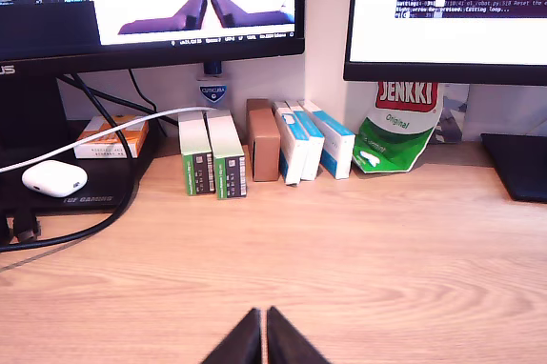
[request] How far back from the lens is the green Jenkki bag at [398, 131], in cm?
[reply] 54 cm
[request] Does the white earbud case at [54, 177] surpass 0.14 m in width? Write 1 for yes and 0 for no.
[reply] 0
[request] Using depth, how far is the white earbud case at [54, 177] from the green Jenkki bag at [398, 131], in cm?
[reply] 40 cm
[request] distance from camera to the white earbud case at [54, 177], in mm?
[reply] 440 mm
